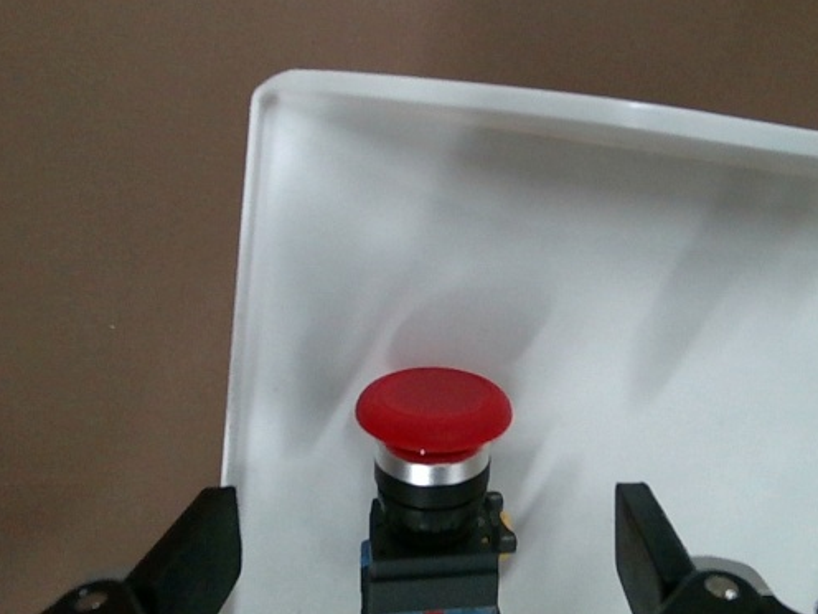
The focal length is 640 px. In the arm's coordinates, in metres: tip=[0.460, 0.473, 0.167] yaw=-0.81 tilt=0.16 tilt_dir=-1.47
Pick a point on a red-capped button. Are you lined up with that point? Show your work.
Red-capped button: pixel (431, 415)
Where the gripper would land: (426, 495)
Error right in the picture: about 0.002 m
Error up in the picture: about 0.021 m
Picture right, in the arm's axes = (cos(yaw), sin(yaw)) = (cos(-0.81), sin(-0.81)) = (0.689, -0.724)
Picture up, in the arm's axes = (-sin(yaw), cos(yaw)) = (0.724, 0.689)
Move = error right * picture right + error up * picture up = 0.002 * (0.689, -0.724) + 0.021 * (0.724, 0.689) = (0.017, 0.013) m
Target = tip + move = (0.460, 0.473) + (0.017, 0.013) = (0.477, 0.486) m
Length of the move = sqrt(0.017^2 + 0.013^2) = 0.021 m
Lined up (within 0.02 m)? 0.021 >= 0.02, so no
